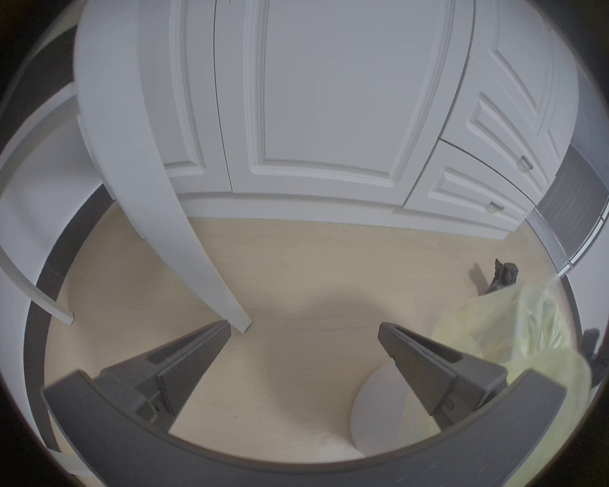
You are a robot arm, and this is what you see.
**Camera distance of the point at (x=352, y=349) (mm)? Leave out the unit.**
239

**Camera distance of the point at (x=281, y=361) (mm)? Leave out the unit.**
219

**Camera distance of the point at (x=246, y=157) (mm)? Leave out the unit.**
271

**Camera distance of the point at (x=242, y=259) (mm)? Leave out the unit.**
331

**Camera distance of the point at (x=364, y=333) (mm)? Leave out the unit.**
258

